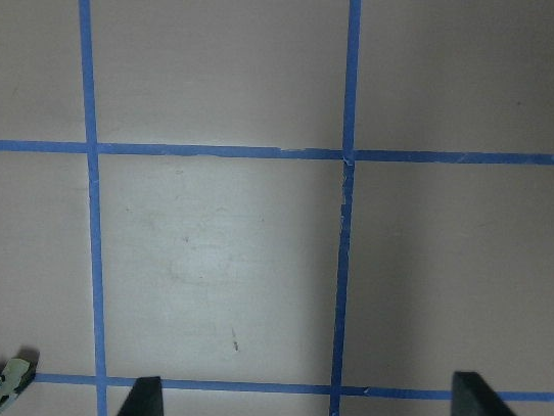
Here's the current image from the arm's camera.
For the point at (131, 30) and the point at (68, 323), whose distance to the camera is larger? the point at (68, 323)
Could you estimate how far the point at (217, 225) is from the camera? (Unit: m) 0.461 meters
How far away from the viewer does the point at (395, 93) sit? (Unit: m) 0.430 meters
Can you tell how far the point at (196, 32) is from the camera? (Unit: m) 0.422 meters
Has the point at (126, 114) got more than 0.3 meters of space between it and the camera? yes
